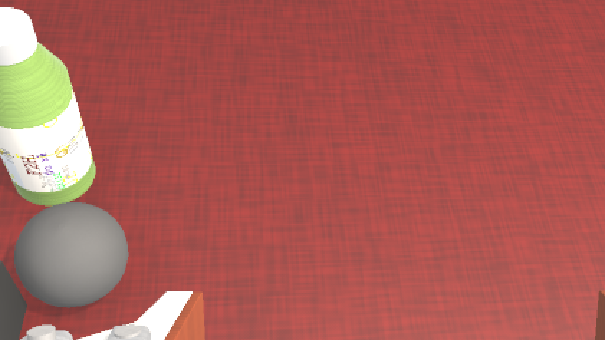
Which is nearer in depth, the spot at (519, 215) or the bottle at (29, 108)? Answer in JSON. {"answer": "bottle at (29, 108)"}
How much distance separates the camera from the spot at (473, 241)? I need it in cm. A rough figure will do. Answer in JSON. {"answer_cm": 45}
I need to know if the ball at (71, 254) is closer than 20 centimeters to the camera. Answer in JSON. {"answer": false}
How far is the spot at (53, 323) from me, looking through this camera? I need it in cm. A rough figure will do. Answer in JSON. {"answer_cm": 40}
How far apart are the spot at (40, 23) and the ball at (71, 254) in real space, point to point? I need it in cm. A rough figure will do. Answer in JSON. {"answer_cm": 25}
